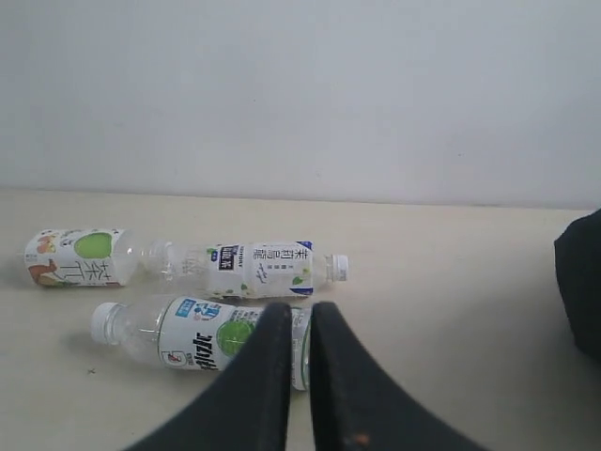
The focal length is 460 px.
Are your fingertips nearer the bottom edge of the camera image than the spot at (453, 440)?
No
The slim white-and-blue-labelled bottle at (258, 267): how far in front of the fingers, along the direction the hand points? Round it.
0.36 m
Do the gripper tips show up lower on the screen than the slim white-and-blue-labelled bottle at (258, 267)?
Yes
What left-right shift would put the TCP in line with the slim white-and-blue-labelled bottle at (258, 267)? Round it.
Left 0.04 m
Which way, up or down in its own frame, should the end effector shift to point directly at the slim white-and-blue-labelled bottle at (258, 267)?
Down
